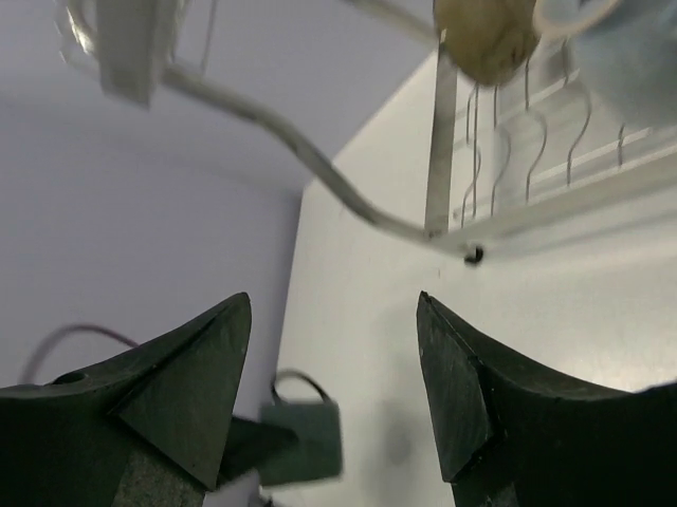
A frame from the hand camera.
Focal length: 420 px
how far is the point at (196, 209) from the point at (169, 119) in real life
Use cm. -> 21.2
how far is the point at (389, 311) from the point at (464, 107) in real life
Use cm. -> 29.1
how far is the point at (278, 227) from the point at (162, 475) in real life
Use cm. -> 100.5
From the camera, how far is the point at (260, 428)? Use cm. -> 42.5
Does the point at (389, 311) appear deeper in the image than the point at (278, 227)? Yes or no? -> no
